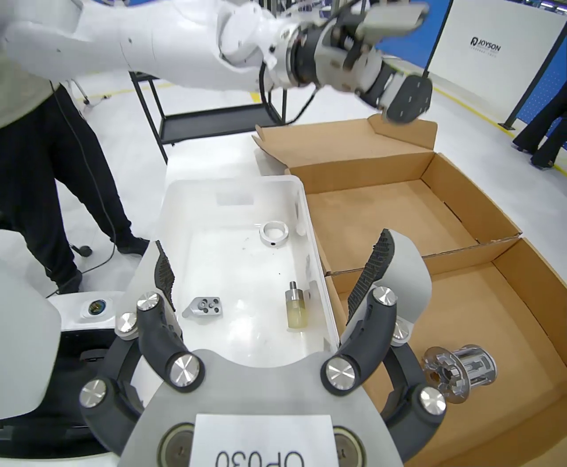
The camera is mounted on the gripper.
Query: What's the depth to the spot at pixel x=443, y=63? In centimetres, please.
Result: 271.6 centimetres.
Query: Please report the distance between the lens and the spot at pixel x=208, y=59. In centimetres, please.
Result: 27.9 centimetres.
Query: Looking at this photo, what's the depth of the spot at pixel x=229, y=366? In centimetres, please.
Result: 6.2 centimetres.
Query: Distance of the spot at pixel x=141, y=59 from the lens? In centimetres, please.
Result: 29.4 centimetres.
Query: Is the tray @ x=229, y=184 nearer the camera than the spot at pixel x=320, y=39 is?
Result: No.
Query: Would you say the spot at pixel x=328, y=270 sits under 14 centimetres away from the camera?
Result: No.
